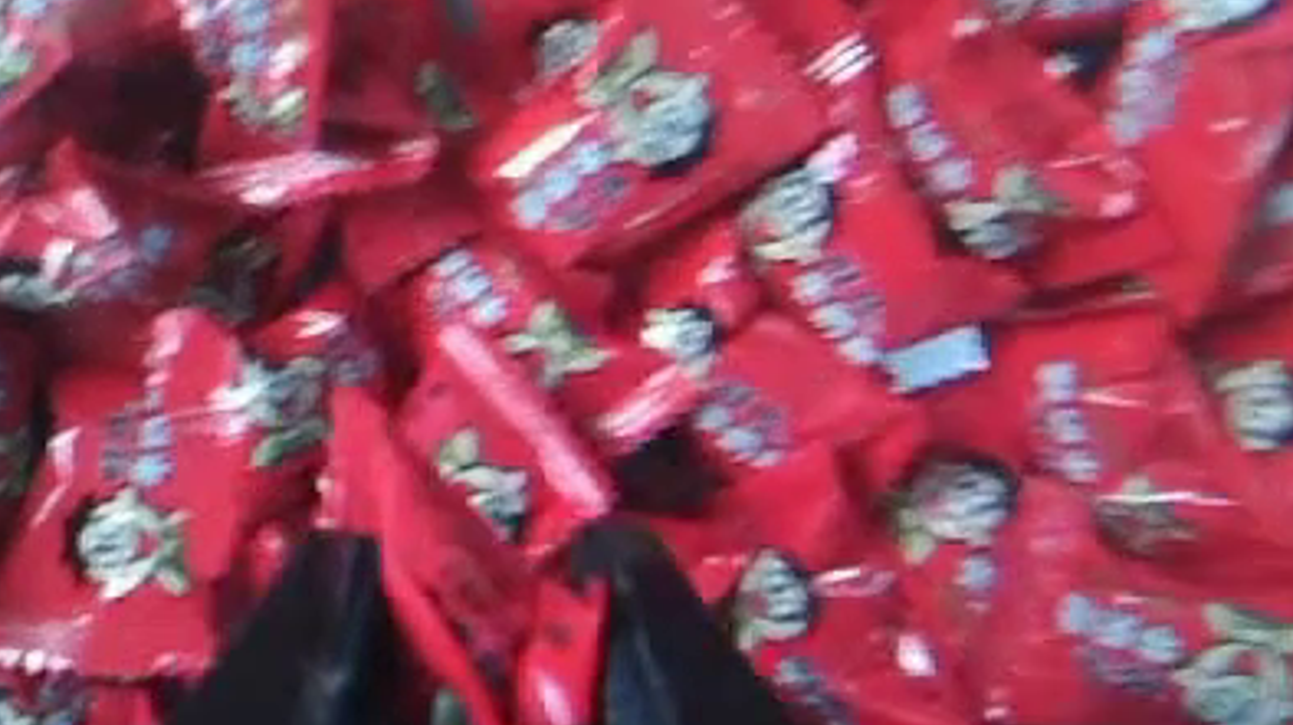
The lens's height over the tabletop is 8 inches.
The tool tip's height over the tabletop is 3 inches.
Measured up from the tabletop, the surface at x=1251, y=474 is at 0 inches.
